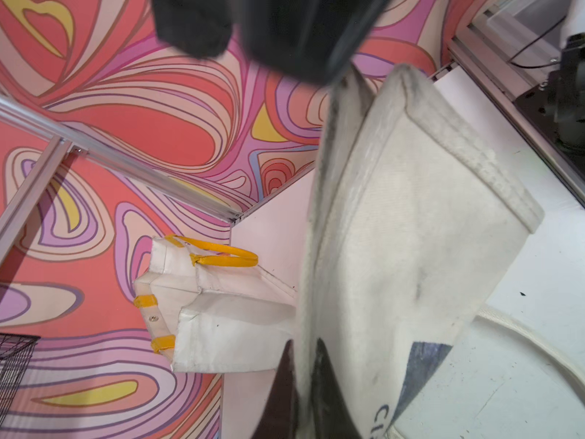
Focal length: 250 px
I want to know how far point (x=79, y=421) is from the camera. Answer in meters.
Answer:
0.446
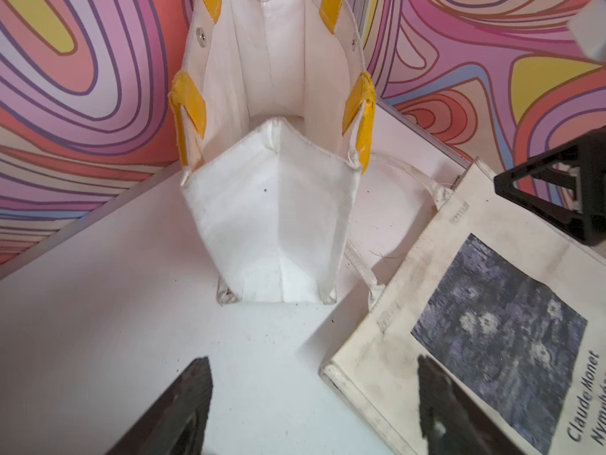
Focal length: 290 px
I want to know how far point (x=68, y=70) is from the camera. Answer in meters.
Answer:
0.319
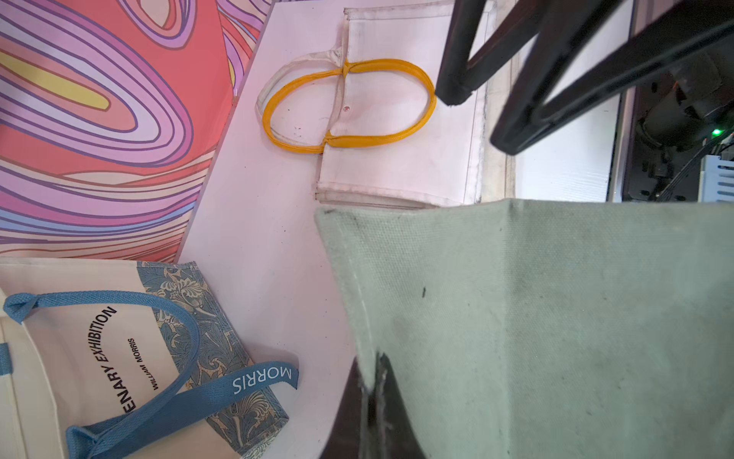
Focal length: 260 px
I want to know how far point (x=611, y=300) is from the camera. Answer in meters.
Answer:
0.156
